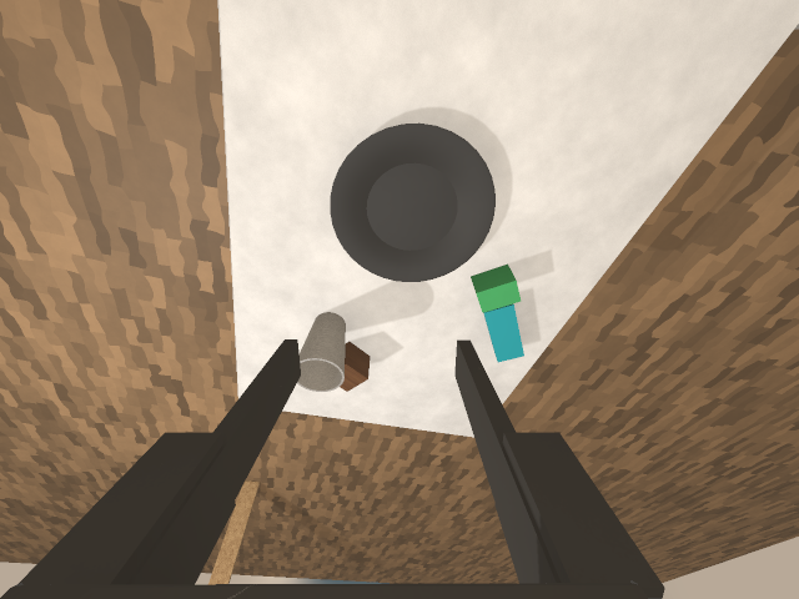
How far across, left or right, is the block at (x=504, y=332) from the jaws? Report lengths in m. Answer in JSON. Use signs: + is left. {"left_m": -0.17}
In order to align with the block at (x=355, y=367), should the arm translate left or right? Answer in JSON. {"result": "left"}
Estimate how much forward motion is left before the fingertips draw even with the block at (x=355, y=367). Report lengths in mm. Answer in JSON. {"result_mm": 292}
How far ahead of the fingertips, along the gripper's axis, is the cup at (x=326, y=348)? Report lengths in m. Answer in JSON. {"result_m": 0.23}
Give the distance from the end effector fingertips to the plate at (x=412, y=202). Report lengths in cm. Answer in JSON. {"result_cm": 26}
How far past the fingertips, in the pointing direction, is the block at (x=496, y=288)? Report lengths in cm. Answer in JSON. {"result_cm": 25}
